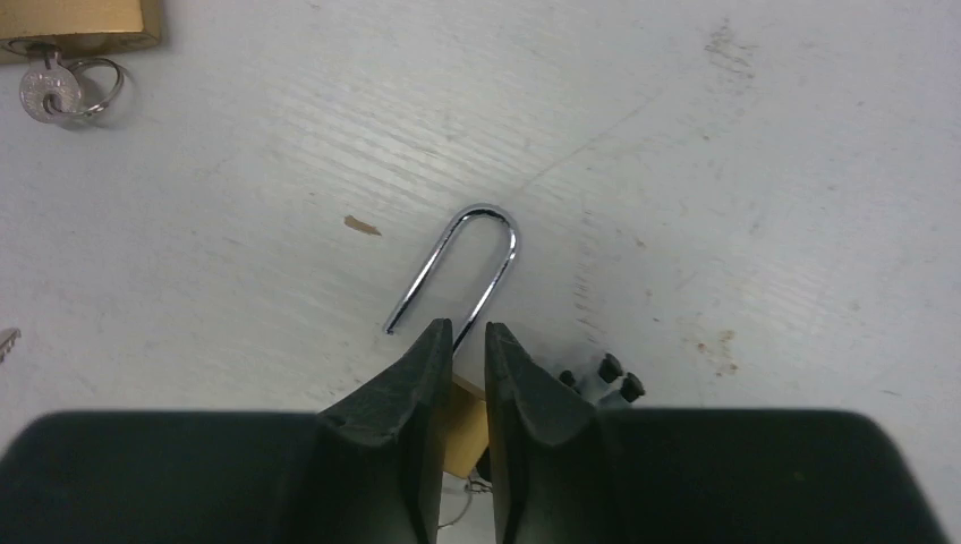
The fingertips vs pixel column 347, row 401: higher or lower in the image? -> higher
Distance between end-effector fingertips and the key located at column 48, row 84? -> 149 mm
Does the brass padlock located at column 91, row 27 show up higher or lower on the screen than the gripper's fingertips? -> higher
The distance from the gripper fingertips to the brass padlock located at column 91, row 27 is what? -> 139 mm
